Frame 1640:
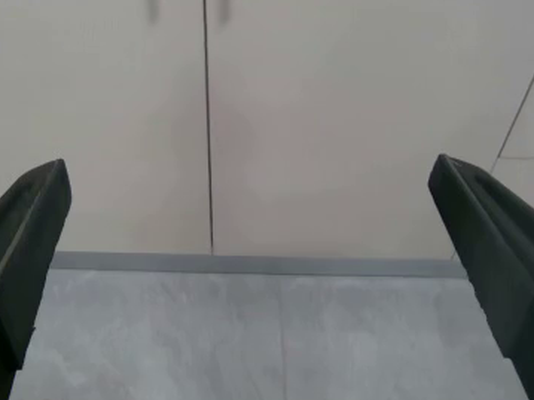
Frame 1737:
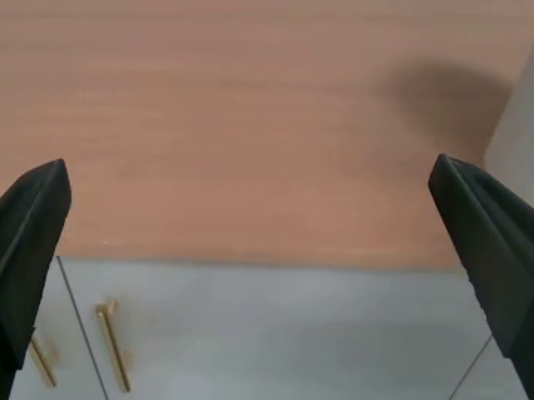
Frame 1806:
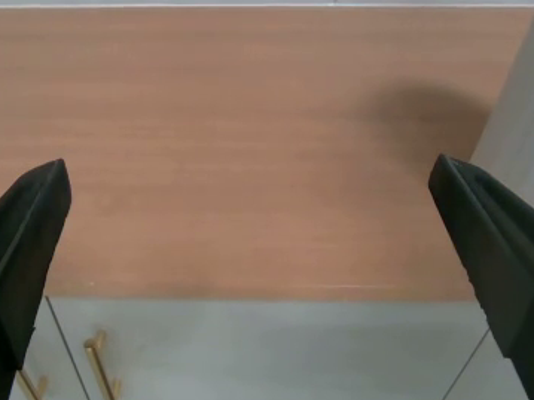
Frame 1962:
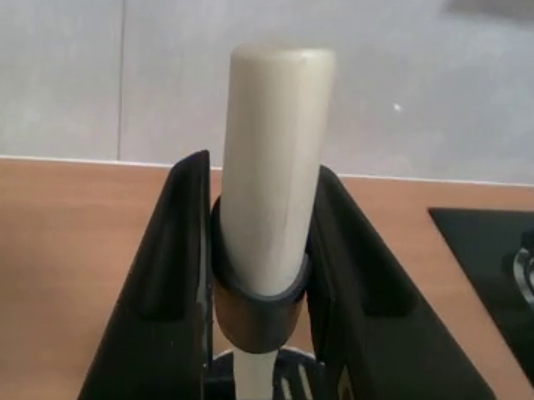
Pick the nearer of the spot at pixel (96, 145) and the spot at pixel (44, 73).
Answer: The spot at pixel (44, 73)
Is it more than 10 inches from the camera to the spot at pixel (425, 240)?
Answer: Yes
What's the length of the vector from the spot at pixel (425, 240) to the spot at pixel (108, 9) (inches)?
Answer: 16.7 inches
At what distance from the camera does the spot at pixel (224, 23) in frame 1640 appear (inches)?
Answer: 20.8 inches
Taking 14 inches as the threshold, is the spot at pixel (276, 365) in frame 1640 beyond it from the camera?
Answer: Yes
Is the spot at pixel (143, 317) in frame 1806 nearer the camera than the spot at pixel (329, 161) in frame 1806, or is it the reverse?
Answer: The spot at pixel (143, 317) in frame 1806
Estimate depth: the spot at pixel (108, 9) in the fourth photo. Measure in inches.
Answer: 17.3 inches
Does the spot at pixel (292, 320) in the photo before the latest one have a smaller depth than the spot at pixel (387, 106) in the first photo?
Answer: Yes
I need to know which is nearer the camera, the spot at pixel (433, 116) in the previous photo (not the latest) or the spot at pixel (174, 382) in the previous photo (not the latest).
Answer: The spot at pixel (174, 382) in the previous photo (not the latest)
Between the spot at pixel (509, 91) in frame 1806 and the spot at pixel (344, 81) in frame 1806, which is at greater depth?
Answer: The spot at pixel (344, 81) in frame 1806
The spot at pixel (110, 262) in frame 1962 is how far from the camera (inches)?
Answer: 17.7 inches
